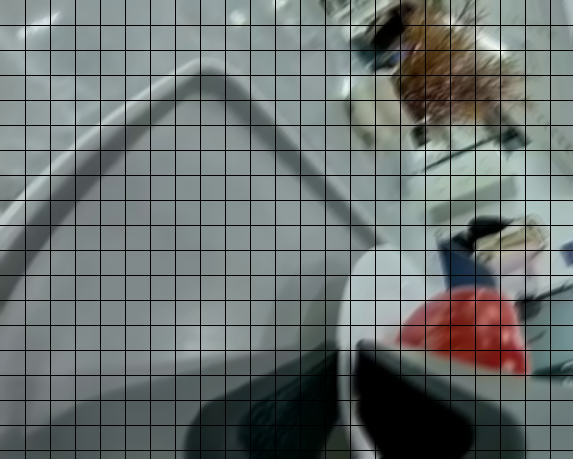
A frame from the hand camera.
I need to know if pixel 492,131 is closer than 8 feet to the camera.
No
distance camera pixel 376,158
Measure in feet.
1.3 feet
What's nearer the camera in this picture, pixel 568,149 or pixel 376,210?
Pixel 376,210
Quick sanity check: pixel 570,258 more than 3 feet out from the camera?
Yes
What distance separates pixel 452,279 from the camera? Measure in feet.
2.4 feet
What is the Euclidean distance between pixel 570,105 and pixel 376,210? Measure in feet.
11.1 feet
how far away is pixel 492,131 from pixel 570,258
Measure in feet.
9.2 feet
